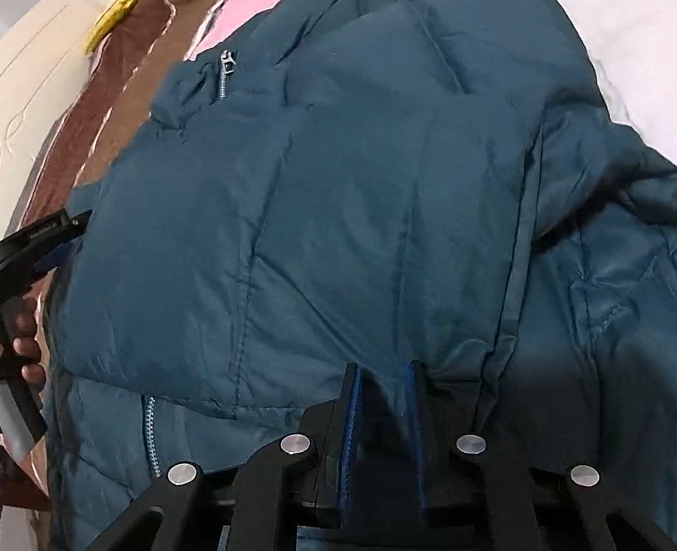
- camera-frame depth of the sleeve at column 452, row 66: 14.8 centimetres
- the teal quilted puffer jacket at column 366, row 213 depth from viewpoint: 13.0 centimetres
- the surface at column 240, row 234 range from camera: 15.5 centimetres
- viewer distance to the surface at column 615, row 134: 9.6 centimetres
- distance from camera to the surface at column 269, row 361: 13.5 centimetres
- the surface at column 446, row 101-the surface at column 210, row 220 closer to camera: The surface at column 446, row 101
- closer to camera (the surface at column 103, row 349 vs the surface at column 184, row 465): The surface at column 184, row 465
